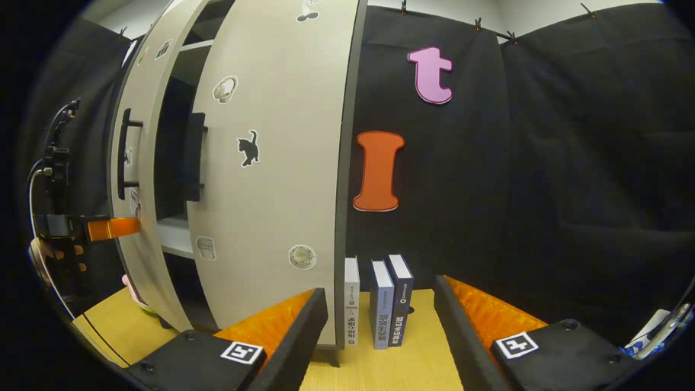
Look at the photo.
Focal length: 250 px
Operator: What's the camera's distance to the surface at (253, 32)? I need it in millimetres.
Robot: About 301 millimetres.
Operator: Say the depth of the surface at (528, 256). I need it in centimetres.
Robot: About 70.5 centimetres.
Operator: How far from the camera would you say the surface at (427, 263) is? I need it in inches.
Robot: About 32.9 inches.
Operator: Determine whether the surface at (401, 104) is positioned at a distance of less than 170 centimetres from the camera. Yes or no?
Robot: Yes.
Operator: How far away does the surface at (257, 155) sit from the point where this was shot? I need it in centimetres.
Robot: About 33.2 centimetres.
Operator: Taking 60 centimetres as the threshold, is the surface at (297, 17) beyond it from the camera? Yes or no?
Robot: No.
